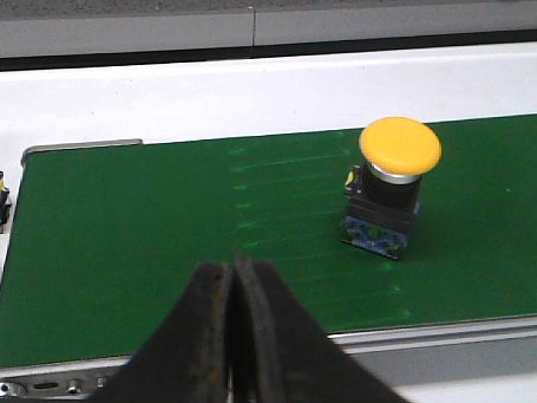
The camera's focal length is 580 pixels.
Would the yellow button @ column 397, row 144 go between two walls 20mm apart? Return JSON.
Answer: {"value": false}
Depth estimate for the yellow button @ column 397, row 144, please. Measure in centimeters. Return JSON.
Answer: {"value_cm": 28.8}
